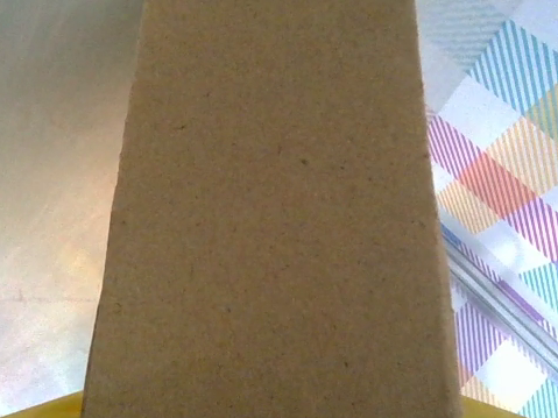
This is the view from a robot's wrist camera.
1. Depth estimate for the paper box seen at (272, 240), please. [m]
0.064 m
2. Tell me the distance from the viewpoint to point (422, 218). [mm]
67 mm
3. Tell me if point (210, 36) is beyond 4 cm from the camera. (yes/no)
yes
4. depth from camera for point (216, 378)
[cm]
5.8 cm
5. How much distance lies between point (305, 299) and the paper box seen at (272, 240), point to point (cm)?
0.9 cm
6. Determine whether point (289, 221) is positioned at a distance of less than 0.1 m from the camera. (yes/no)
yes
